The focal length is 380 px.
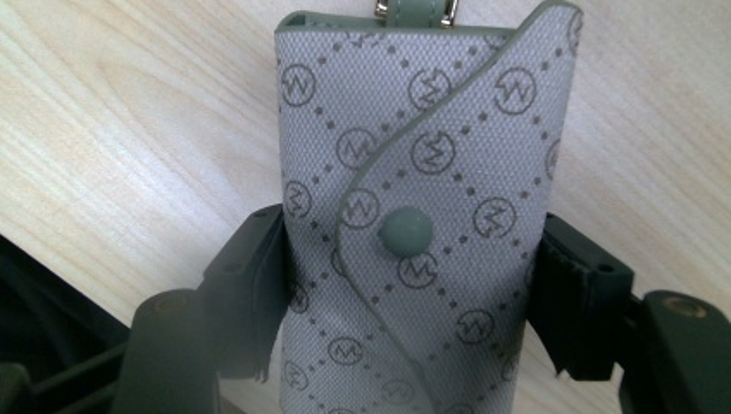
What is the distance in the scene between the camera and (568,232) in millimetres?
81

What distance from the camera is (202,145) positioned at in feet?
0.359

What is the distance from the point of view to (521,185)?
7.0cm

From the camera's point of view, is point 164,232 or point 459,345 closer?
point 459,345

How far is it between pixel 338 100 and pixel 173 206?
0.243 ft

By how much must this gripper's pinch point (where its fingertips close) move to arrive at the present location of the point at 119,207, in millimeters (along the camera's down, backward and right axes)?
(-8, -6, -87)

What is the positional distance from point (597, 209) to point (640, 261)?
20mm

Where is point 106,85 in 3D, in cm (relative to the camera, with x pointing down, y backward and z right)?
(-3.5, -10.7, -7.5)

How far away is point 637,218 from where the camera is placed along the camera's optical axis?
0.102m

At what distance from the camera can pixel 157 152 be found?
4.39 inches

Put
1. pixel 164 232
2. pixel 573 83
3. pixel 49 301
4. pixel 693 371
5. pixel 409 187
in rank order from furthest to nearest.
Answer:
pixel 49 301 → pixel 164 232 → pixel 573 83 → pixel 409 187 → pixel 693 371

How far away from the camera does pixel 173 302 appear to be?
0.066 meters

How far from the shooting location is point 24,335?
0.183 meters

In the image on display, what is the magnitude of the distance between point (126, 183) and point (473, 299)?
0.351 feet

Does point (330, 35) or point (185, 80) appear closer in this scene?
point (330, 35)

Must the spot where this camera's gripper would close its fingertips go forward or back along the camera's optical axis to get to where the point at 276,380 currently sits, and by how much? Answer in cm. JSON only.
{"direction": "forward", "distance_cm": 1.8}

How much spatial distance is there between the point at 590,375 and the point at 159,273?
0.123 meters

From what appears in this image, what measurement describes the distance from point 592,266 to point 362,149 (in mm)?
47

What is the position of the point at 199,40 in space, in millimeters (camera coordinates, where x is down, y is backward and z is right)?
(-45, -101, -45)

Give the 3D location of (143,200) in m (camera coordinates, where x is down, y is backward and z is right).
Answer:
(-0.002, -0.116, -0.069)

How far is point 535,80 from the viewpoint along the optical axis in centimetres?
6.5

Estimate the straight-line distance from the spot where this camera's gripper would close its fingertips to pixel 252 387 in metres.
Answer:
0.074

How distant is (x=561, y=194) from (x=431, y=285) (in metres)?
0.052

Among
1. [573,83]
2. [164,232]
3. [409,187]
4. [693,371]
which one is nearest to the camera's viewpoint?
[693,371]

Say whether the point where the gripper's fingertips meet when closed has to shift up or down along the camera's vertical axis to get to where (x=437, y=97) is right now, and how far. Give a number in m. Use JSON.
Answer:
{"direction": "up", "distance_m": 0.028}

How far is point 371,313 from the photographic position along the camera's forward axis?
8.0 centimetres

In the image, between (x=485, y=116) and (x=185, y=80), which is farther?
(x=185, y=80)
